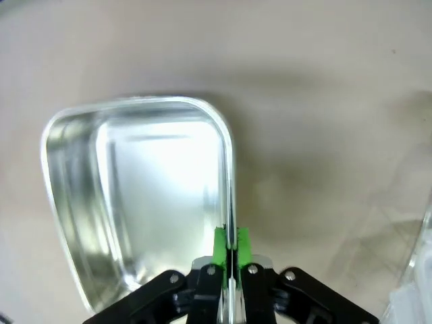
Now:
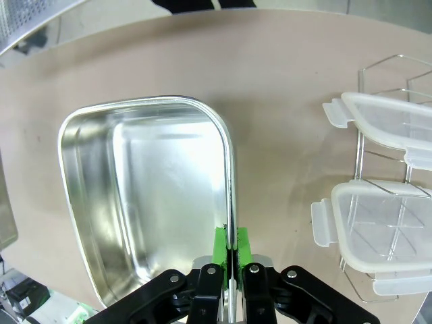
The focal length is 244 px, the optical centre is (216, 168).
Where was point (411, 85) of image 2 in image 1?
out of view
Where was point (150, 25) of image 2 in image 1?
out of view
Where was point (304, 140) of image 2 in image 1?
[371, 165]
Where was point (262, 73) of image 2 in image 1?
[307, 38]
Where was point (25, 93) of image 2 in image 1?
out of view
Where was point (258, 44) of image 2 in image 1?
out of view
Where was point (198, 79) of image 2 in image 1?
[182, 41]
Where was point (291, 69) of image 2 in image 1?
[356, 36]
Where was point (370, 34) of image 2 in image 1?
out of view
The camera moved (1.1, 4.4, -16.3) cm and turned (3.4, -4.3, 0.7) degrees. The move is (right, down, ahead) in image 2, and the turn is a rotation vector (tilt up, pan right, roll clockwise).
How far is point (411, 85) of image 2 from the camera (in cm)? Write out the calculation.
Match in image 1: out of view, so can't triangulate
Depth ≈ 26.1 cm
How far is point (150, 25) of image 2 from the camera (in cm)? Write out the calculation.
Match in image 1: out of view, so can't triangulate
Depth ≈ 32.9 cm
